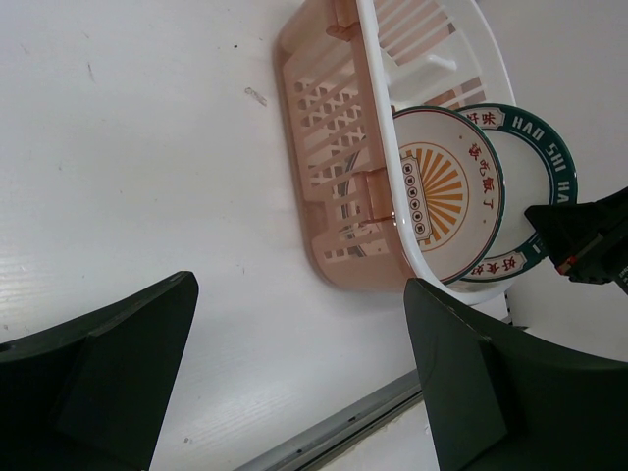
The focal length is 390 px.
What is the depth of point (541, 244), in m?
0.400
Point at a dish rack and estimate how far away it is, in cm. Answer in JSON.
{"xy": [356, 61], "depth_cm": 34.4}
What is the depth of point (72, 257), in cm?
30.1
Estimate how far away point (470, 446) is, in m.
0.087
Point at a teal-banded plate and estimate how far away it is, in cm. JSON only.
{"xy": [535, 157], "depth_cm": 39.7}
